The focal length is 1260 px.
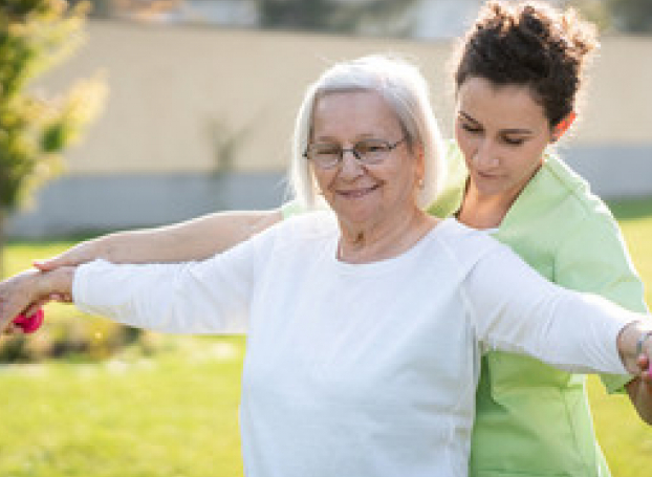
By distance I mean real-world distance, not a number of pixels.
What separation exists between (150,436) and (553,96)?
4328mm

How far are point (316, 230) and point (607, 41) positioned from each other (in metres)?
24.4

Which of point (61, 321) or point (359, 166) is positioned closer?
point (359, 166)

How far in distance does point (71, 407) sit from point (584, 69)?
5.03m

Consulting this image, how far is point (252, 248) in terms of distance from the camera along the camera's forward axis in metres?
2.96

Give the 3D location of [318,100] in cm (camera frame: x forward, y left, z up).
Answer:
(277, 2, 31)

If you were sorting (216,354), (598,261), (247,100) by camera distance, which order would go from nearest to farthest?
(598,261)
(216,354)
(247,100)

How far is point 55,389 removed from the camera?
779 centimetres

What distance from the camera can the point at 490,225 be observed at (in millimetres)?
2901

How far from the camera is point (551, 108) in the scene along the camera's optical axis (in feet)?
9.30

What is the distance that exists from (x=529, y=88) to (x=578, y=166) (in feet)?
77.5

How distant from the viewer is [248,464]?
2758mm

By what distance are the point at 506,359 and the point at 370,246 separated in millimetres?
387

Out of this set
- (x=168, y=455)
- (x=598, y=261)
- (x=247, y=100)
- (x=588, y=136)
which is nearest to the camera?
(x=598, y=261)

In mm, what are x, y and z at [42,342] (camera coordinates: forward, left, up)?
(9060, 2034, -744)

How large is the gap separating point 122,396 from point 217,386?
682mm

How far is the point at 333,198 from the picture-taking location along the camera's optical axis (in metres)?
2.79

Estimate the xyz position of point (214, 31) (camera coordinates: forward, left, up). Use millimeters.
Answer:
(21593, 1920, 3551)

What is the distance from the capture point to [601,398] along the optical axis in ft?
25.7

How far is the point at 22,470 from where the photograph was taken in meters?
5.94

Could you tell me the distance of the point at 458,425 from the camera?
2664mm

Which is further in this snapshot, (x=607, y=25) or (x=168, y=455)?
(x=607, y=25)

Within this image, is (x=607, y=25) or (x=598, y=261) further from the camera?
(x=607, y=25)
